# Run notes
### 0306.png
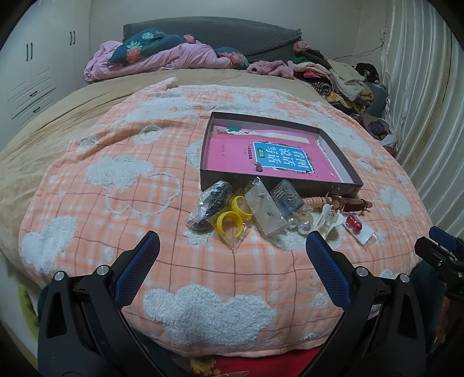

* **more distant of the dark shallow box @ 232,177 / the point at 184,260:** The dark shallow box @ 232,177.
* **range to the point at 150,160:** 31.0 centimetres.
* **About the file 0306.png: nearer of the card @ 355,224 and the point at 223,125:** The card @ 355,224.
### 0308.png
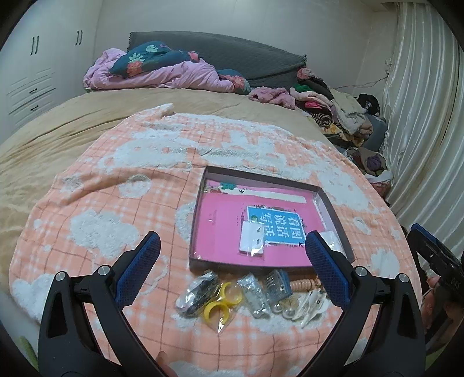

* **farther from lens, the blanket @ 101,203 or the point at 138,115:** The point at 138,115.
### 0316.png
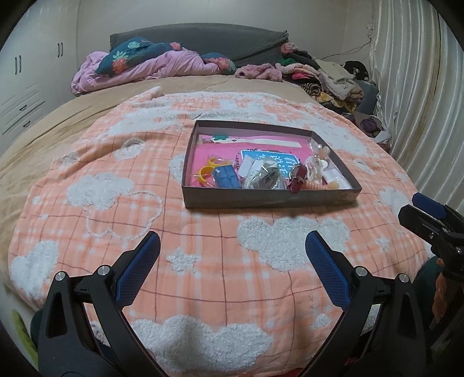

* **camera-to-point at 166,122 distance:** 44.4 centimetres.
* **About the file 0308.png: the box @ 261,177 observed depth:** 41.8 centimetres.
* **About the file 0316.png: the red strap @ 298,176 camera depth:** 24.3 centimetres.
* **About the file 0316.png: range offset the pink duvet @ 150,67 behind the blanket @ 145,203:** 87.8 centimetres.
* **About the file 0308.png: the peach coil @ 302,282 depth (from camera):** 24.2 centimetres.
